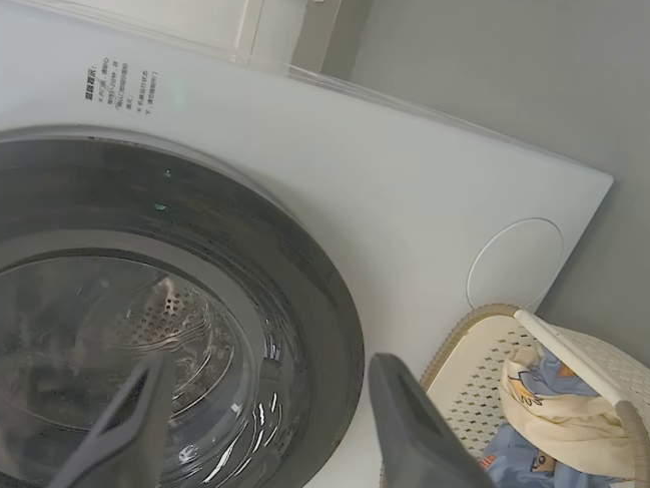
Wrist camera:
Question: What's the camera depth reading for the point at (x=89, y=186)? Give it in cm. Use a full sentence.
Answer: As far as I can tell, the point at (x=89, y=186) is 32.2 cm from the camera.

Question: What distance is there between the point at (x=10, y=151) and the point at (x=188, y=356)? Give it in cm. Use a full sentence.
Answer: The point at (x=10, y=151) and the point at (x=188, y=356) are 28.2 cm apart.

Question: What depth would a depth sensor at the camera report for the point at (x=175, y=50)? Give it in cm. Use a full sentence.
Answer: From the lens, the point at (x=175, y=50) is about 35.6 cm away.

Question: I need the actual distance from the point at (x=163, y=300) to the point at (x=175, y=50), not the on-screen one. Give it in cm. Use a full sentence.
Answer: The distance from the point at (x=163, y=300) to the point at (x=175, y=50) is 22.4 cm.

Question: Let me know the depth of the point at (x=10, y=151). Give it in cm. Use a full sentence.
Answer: Along the camera's viewing axis, the point at (x=10, y=151) is 29.3 cm out.

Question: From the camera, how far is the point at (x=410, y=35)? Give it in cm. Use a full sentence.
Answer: The point at (x=410, y=35) sits 101.3 cm from the camera.

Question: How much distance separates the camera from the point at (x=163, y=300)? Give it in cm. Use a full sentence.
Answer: Relative to the camera, the point at (x=163, y=300) sits at a depth of 46.7 cm.

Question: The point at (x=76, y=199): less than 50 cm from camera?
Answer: Yes.

